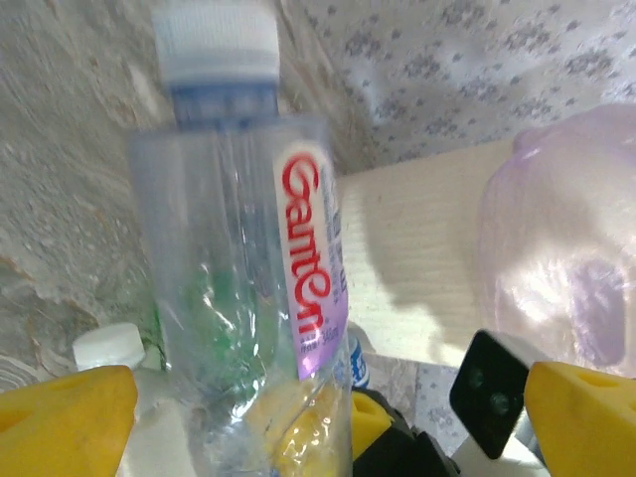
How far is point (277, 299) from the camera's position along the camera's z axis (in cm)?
9.9

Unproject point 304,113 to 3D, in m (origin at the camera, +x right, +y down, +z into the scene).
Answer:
(-0.021, -0.141, 0.439)

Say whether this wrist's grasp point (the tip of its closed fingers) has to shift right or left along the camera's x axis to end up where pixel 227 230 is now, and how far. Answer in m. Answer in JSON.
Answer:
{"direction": "left", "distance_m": 0.024}

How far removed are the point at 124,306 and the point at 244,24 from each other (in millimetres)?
202

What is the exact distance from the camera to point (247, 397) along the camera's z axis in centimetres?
10.3

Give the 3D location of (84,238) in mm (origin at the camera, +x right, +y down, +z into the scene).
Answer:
(-135, -1, 219)

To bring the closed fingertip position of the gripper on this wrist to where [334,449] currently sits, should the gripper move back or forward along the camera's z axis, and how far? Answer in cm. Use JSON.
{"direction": "forward", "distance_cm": 2.9}

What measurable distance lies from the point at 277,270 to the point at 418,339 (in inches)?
12.14

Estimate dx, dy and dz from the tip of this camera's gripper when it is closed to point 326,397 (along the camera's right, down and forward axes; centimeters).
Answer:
(0.0, 1.2, 2.2)

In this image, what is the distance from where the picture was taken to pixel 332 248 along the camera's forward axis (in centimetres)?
10.4

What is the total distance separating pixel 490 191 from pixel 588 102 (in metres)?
0.351

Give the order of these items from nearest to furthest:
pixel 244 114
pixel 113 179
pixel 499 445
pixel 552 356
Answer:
pixel 244 114, pixel 499 445, pixel 113 179, pixel 552 356

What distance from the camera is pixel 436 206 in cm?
34.7

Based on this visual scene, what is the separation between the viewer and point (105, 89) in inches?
9.26

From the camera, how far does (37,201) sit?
199 mm

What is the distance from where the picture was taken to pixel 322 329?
0.107 m

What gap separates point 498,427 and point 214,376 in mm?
118

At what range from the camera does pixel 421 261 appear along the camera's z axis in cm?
34.5

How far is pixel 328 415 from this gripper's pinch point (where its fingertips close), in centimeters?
3.0

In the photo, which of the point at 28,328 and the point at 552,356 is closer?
the point at 28,328

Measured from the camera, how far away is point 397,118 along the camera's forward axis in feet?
2.034

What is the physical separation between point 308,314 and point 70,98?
0.669ft

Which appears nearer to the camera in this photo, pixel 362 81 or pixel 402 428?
pixel 402 428

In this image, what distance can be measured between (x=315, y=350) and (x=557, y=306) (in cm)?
24.9

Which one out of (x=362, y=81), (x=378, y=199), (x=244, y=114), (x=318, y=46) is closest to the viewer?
(x=244, y=114)

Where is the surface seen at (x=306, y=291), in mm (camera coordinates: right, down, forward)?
(-4, 14, 101)

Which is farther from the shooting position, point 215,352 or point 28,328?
point 28,328
